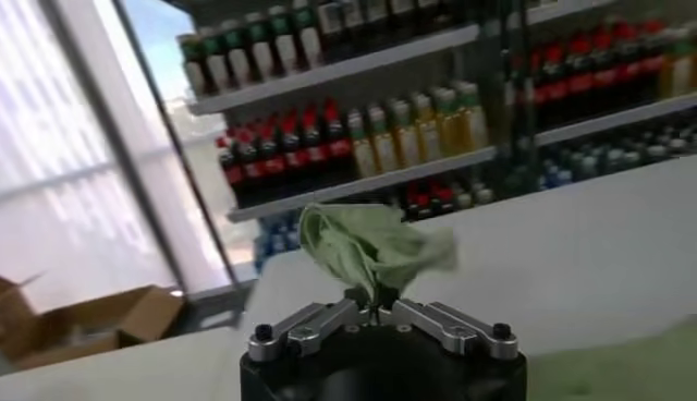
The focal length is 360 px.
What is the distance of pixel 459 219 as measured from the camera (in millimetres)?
622

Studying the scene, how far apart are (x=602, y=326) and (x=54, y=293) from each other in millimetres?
2531

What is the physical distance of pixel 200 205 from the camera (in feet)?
3.54

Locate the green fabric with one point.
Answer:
(370, 245)

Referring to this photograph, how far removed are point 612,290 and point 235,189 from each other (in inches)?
40.66

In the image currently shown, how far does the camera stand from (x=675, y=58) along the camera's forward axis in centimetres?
105.8

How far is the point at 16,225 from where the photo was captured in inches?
71.99

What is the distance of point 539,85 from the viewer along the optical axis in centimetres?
108.0

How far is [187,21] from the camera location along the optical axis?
1.41m

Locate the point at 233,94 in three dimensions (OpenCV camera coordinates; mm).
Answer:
(-351, -324, 1055)

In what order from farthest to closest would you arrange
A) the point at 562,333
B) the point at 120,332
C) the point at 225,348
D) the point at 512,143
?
the point at 120,332 > the point at 512,143 > the point at 225,348 > the point at 562,333

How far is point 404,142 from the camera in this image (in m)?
1.12

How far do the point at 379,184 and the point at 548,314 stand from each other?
2.588ft

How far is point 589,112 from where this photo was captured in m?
1.13

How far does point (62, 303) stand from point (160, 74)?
1.46m

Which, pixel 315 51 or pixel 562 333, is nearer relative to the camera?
pixel 562 333

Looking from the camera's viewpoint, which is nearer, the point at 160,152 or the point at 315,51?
the point at 315,51

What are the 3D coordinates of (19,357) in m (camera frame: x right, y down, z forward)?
(-1.647, 0.759, 1.758)
